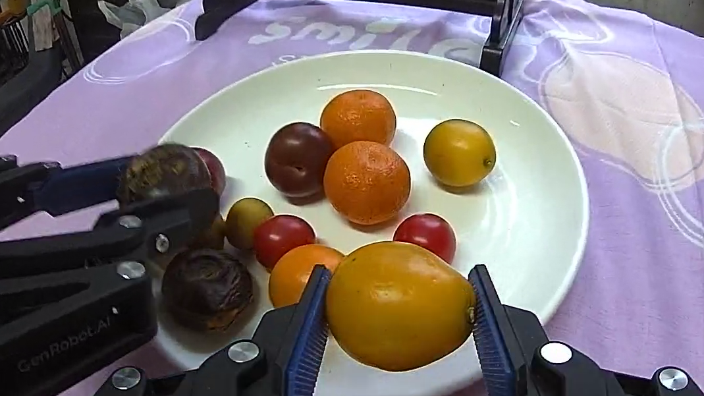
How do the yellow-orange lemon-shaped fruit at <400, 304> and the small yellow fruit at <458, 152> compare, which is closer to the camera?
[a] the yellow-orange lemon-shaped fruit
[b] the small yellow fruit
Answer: a
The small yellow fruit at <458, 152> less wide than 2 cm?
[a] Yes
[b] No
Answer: b
